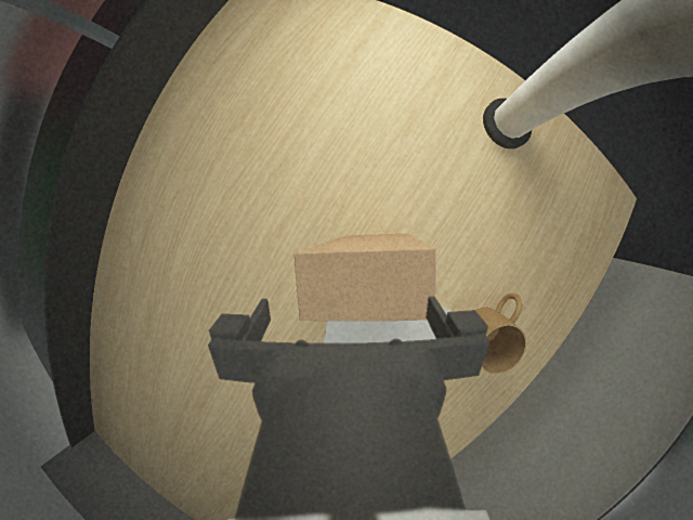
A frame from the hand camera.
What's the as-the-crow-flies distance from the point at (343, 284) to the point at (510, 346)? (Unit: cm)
34.3 centimeters.

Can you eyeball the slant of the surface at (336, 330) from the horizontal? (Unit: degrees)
0°.

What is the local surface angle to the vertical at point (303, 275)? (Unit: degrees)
90°.

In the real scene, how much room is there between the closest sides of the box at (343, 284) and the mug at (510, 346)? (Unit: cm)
13.6 centimeters.

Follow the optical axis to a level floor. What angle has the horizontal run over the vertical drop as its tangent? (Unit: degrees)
11°.

